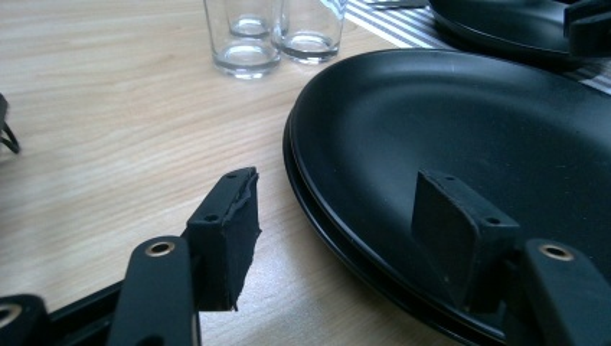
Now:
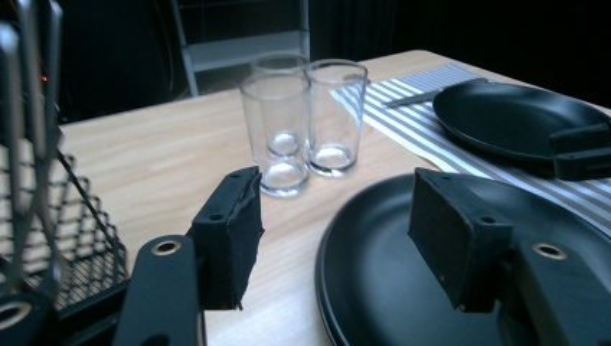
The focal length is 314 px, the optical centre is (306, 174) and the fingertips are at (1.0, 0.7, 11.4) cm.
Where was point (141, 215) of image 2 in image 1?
[50, 87]
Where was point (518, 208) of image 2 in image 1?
[533, 90]
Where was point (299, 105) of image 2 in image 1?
out of view
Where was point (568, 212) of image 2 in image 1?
[596, 91]
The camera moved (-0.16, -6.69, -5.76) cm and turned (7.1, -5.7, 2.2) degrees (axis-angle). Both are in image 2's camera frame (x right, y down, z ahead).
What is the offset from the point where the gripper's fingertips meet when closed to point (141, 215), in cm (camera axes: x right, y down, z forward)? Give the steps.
Same point in image 1: (50, 87)
Lens distortion: small
Without the rotation = (50, 87) rotated by (-7.1, 5.7, -2.2) degrees = (101, 141)
Parallax in y = 141 - 215 = -74 px
Pixels from centre = 141 - 174 = -33 px
Depth = (focal length * move down - pixels from centre * move ahead) / parallax = (314 * (-6.69) - (-33) * (-5.76)) / (-74) = (-2100.66 - 190.08) / (-74) = -2290.74 / (-74) = 31.0 cm
Right of the camera = (x - centre x) * depth / focal length = (141 - 306) * 31.0 / 314 = -16.3 cm
Down from the camera = (y - centre y) * depth / focal length = (215 - 174) * 31.0 / 314 = 4.0 cm
From the fingertips = (right, down, depth) - fingertips = (-16.3, 4.0, 31.0) - (1.0, 0.7, 11.4) = (-17.3, 3.3, 19.6) cm
If I closed now, would that point be between the fingertips? no
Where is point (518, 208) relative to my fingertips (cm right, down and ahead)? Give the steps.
Same point in image 1: (533, 90)
Lens distortion: small
Without the rotation = (533, 90) rotated by (-7.1, 5.7, -2.2) degrees = (574, 116)
Parallax in y = 116 - 208 = -92 px
Pixels from centre = 116 - 174 = -58 px
Depth = (focal length * move down - pixels from centre * move ahead) / parallax = (314 * (-6.69) - (-58) * (-5.76)) / (-92) = (-2100.66 - 334.08) / (-92) = -2434.74 / (-92) = 26.5 cm
Right of the camera ~ 18.1 cm
Down from the camera ~ 2.9 cm
From the fingertips = (right, down, depth) - fingertips = (18.1, 2.9, 26.5) - (1.0, 0.7, 11.4) = (17.1, 2.2, 15.1) cm
If I closed now, would that point be between the fingertips? no
